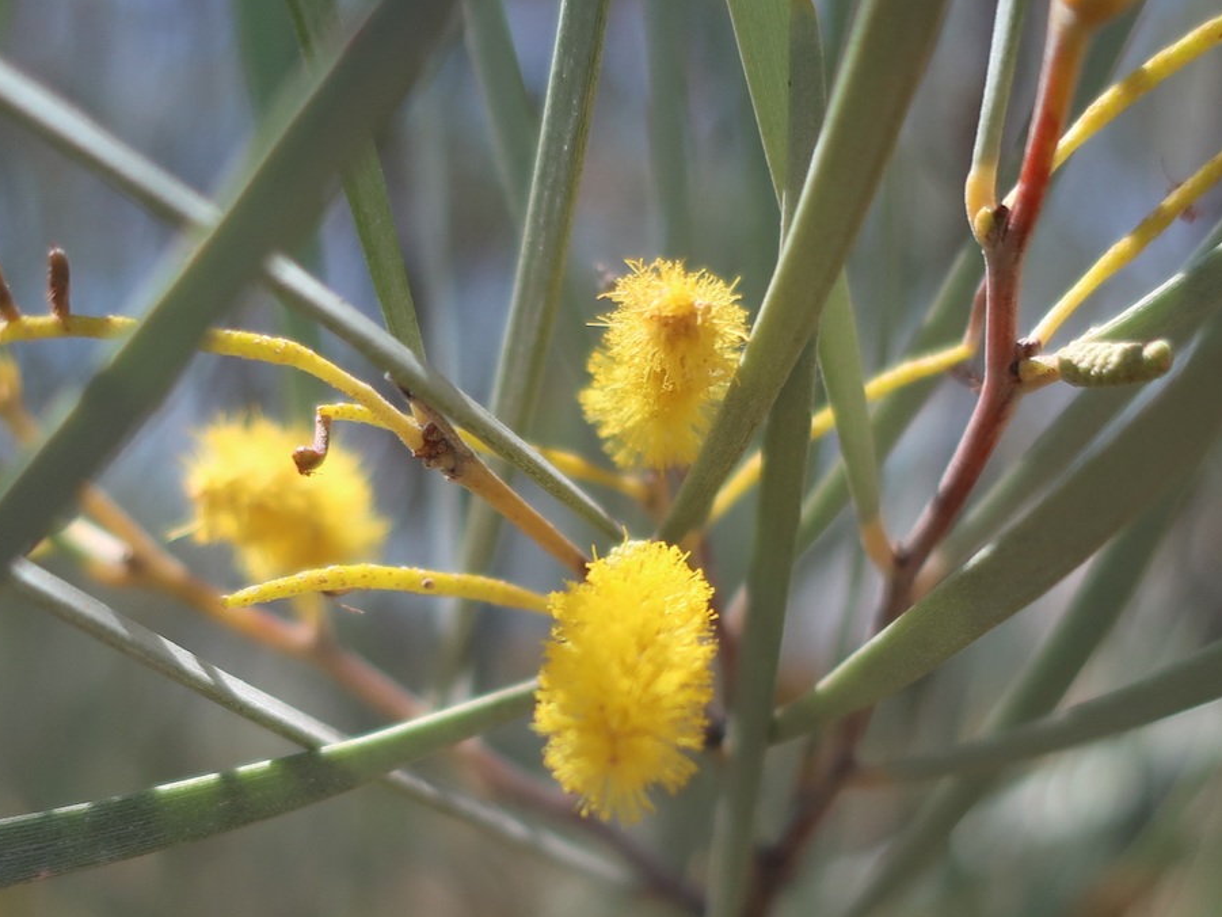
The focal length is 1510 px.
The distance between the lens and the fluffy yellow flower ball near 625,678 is 8.2 cm.
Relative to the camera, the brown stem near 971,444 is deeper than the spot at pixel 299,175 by 2.7 cm.
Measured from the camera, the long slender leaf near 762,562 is 8.2 cm away.
